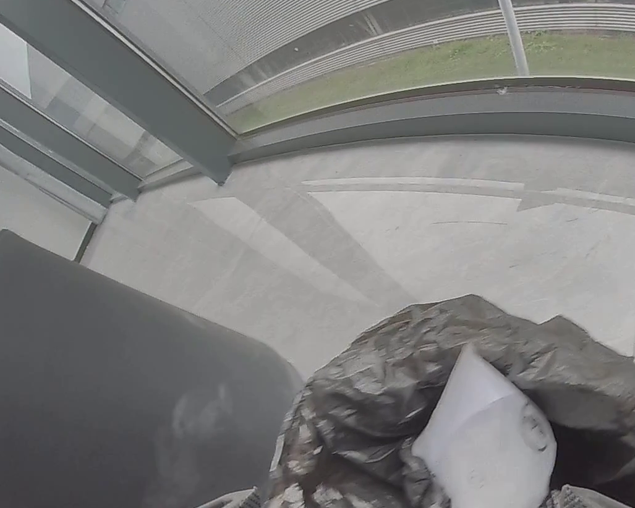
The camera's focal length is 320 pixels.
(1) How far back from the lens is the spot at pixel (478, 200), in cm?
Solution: 40.7 centimetres
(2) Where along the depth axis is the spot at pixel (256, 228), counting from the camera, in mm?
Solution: 756 millimetres
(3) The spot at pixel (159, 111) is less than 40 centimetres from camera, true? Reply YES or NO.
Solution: NO
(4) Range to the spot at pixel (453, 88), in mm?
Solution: 509 millimetres
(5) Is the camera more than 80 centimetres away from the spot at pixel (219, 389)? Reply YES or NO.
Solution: NO
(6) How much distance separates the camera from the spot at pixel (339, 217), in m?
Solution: 0.578 metres
